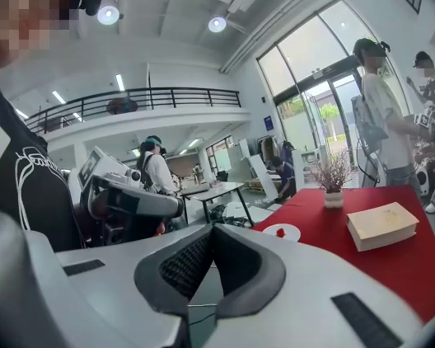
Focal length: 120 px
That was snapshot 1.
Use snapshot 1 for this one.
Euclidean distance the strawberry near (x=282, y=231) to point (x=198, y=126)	4.0m
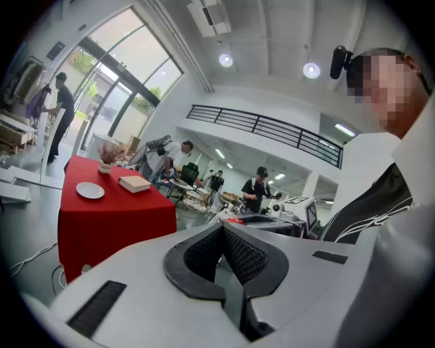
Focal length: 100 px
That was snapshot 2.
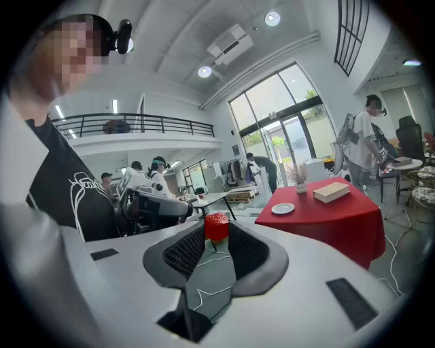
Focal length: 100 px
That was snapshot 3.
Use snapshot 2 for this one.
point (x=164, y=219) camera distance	0.6m
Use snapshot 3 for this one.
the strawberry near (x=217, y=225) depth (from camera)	0.1m
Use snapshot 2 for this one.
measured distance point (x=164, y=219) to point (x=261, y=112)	4.1m
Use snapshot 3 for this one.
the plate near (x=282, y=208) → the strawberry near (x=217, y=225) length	0.7m
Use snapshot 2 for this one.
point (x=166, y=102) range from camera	3.3m
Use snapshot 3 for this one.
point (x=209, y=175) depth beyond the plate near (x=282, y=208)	4.6m
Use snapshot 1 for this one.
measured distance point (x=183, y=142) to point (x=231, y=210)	3.8m
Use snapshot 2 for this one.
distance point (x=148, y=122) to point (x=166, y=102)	1.1m
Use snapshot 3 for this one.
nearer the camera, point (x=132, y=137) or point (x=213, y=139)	Point (x=132, y=137)
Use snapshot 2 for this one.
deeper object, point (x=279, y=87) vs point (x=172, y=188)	Point (x=279, y=87)
